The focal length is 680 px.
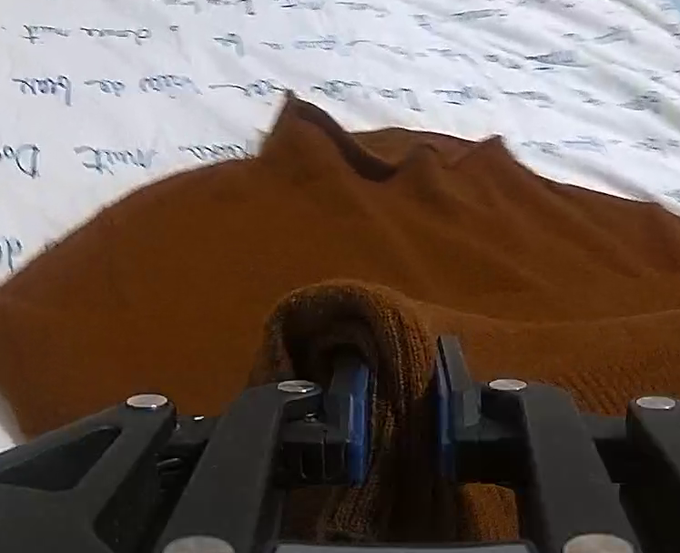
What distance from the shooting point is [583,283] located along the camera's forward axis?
37.0cm

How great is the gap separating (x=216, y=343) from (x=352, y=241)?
3.87 inches

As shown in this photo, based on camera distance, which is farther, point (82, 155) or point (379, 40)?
point (379, 40)

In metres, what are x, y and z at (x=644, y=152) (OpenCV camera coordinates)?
(0.240, -0.094, 0.494)

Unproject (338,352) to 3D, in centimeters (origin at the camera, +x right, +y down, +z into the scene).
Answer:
(0.0, 1.5, 13.5)

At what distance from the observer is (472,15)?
59.5 cm

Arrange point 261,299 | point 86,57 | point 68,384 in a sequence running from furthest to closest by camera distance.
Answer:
point 86,57, point 261,299, point 68,384

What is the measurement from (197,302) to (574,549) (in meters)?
0.255

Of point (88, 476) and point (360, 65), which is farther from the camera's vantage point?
point (360, 65)

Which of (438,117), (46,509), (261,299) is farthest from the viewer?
(438,117)

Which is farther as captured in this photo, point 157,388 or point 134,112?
point 134,112

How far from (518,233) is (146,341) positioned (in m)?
0.224

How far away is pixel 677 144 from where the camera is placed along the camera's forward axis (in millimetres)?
503

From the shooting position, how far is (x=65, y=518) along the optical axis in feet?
0.221

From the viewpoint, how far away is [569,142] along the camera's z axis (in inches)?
18.80

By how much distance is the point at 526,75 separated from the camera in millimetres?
543

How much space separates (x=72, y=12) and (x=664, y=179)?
46.0 cm

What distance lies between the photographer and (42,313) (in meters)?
0.272

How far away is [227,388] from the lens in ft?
0.894

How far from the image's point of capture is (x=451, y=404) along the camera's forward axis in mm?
107

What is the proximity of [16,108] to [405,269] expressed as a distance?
0.243 metres

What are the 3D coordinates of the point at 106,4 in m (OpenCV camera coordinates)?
(-0.180, -0.199, 0.463)

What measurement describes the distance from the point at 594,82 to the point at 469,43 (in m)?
0.119
